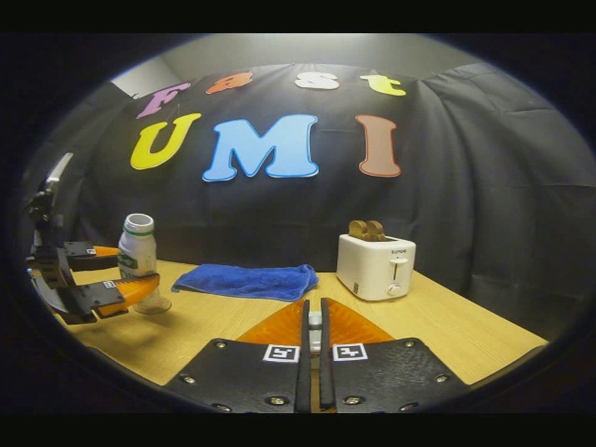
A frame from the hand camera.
Estimate the camera's range to the spot at pixel (207, 338).
(a) 21.5cm
(b) 11.5cm
a
Camera-to-spot at pixel (295, 217) range?
(a) 32.9cm
(b) 55.2cm
(c) 92.8cm
(d) 19.6cm
b
Kindly provide the distance between the spot at pixel (382, 203) and the spot at pixel (223, 181).
(a) 50.8cm
(b) 80.1cm
a
Guess how far the spot at pixel (223, 181) is from the lens.
(a) 28.2cm
(b) 53.9cm
b
depth of the spot at pixel (382, 203)
(a) 14.0cm
(b) 27.9cm
(c) 7.0cm
(d) 55.6cm
d
what's the real distance the spot at pixel (207, 338) to the spot at pixel (169, 141)
(a) 40.8cm
(b) 75.2cm
b
